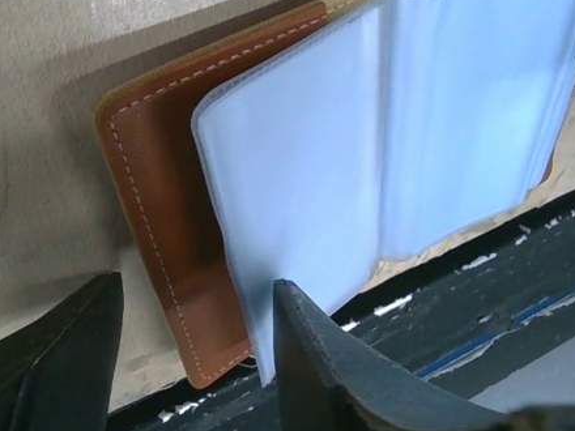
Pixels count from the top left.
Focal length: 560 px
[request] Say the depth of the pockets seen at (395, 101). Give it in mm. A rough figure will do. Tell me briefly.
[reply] Estimated at 155 millimetres.
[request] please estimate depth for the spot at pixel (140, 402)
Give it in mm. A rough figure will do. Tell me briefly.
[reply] About 187 millimetres from the camera.
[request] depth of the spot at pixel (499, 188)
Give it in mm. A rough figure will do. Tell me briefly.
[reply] Roughly 201 millimetres from the viewpoint.
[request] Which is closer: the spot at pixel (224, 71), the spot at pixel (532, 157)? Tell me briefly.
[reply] Looks like the spot at pixel (224, 71).
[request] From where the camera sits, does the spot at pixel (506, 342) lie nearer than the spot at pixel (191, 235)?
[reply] No.
